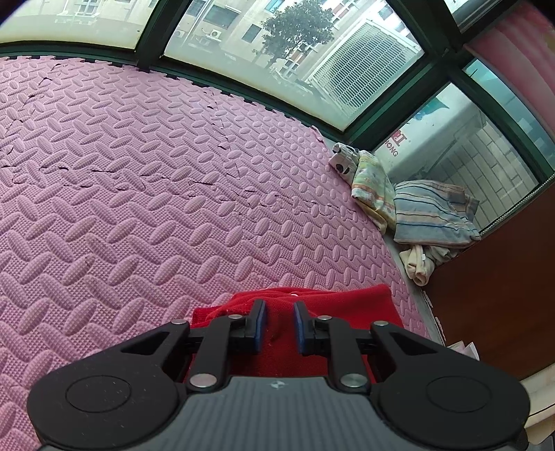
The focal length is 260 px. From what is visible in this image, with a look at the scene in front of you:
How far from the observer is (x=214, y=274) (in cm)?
22.4

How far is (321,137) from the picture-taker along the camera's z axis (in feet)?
1.97

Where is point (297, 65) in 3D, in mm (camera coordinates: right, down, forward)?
(43, -416, 495)

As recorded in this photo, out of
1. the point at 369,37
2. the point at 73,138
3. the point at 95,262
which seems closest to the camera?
the point at 95,262

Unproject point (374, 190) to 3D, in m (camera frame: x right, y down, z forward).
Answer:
(0.195, -0.112, 0.497)

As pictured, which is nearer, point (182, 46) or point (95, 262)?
point (95, 262)

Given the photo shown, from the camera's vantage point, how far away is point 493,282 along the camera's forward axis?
36.6cm

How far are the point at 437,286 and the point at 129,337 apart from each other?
21.10 inches

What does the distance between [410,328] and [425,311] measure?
4.72 inches

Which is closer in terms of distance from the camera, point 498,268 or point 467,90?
point 498,268

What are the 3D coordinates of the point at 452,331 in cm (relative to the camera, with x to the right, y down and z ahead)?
(35.9, 17.9, 42.3)

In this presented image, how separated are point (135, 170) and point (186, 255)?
11.0 cm

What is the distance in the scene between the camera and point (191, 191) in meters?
0.26

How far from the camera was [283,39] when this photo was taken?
42.3 centimetres

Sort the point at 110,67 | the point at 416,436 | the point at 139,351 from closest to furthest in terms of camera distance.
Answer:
1. the point at 416,436
2. the point at 139,351
3. the point at 110,67

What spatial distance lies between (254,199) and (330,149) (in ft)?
1.20

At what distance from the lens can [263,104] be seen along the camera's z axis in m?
0.53

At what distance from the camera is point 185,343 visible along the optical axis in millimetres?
83

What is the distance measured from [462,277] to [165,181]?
53.3 cm

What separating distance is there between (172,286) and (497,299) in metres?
0.54

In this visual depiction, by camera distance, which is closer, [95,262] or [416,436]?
[416,436]

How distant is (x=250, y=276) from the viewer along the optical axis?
0.810 feet

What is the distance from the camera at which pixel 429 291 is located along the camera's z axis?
47.5 cm
